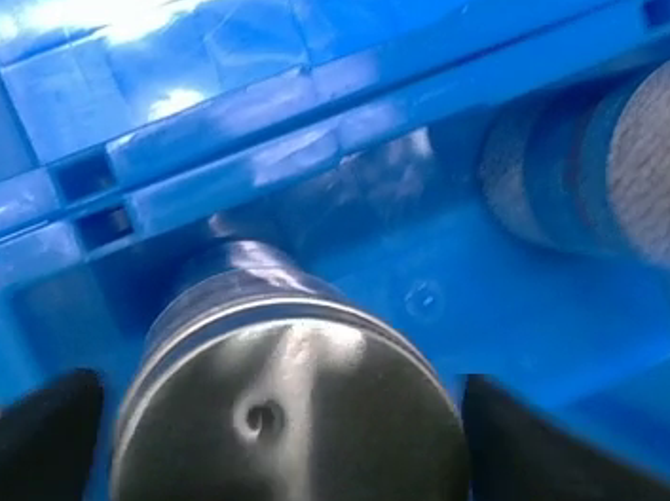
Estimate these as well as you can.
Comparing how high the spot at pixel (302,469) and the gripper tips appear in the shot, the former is lower.
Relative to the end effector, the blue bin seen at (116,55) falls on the left.
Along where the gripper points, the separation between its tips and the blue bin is 14.4cm.
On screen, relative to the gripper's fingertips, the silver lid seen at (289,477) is lower.
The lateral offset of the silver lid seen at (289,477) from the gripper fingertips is 0.4cm right.
